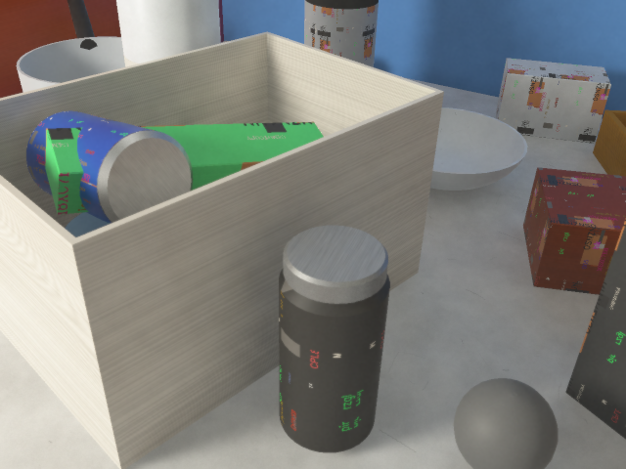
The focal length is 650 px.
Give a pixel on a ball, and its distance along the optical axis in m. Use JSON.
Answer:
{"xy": [505, 426], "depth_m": 0.368}

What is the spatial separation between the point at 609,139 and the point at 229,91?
44.6 cm

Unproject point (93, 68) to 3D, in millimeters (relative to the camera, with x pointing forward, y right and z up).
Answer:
(835, -284, 215)

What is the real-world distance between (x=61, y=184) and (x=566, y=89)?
24.60 inches

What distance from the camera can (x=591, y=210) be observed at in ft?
1.79

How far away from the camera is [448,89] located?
961 millimetres

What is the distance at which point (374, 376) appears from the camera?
0.39 m

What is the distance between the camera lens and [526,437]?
0.37 meters

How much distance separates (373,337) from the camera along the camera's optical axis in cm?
36.5

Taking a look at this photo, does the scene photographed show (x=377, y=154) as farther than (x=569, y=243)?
No

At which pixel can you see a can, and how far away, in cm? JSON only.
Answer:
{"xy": [115, 164], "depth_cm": 38.2}

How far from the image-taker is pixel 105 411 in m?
0.38

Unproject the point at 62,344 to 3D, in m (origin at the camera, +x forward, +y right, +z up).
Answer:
(0.387, -0.150, -0.066)

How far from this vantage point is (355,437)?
1.334 feet

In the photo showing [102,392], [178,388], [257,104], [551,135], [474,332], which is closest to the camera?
[102,392]

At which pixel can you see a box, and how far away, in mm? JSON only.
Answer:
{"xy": [553, 99], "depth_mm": 797}

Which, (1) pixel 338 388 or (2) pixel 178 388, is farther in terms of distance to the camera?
(2) pixel 178 388

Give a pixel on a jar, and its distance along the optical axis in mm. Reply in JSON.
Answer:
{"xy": [331, 336], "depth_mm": 353}

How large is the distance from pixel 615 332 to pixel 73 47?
2.303ft

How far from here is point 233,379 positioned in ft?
1.46

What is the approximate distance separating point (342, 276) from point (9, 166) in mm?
281
